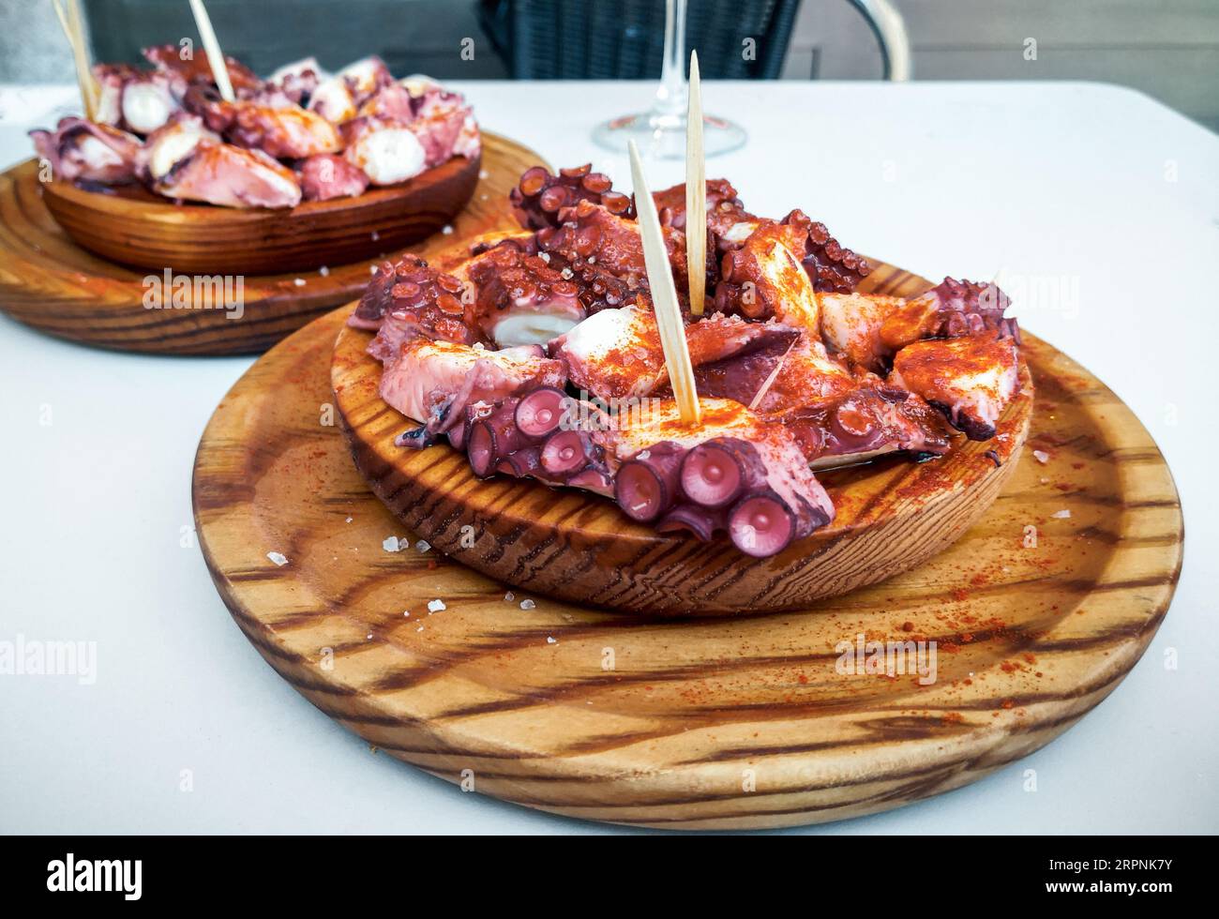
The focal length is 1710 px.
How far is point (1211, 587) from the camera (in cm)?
46.2
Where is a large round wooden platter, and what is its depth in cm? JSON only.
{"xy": [699, 670], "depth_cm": 40.4}
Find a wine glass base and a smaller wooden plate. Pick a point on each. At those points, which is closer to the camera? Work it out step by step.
Wine glass base: at (667, 135), depth ≈ 78.6 cm
Smaller wooden plate: at (653, 560), depth ≈ 40.3 cm
Depths: 40.3 < 78.6
Closer to the camera: smaller wooden plate
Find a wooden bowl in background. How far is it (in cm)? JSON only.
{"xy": [259, 229], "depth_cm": 56.8}
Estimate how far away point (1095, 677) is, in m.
0.397
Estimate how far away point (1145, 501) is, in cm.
45.8
